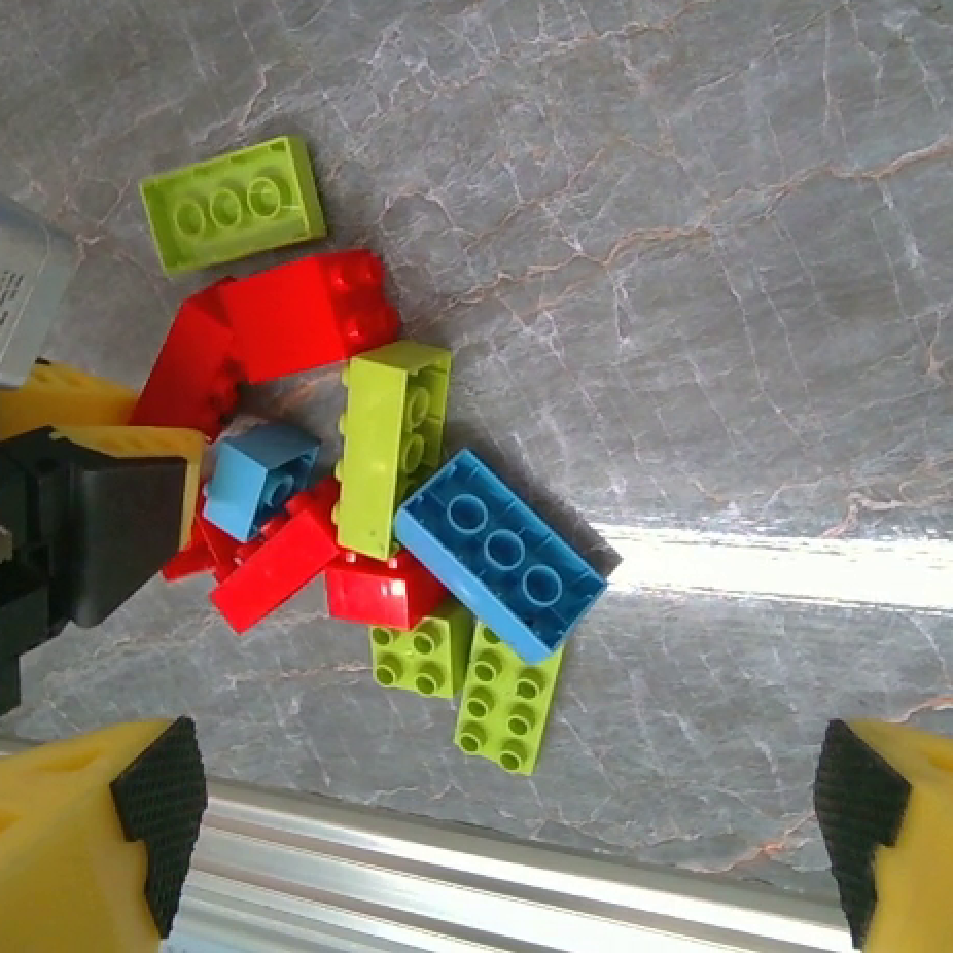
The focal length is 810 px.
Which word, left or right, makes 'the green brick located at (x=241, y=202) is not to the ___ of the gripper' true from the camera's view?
right
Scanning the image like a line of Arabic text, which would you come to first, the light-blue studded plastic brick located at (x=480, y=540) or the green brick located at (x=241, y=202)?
the light-blue studded plastic brick
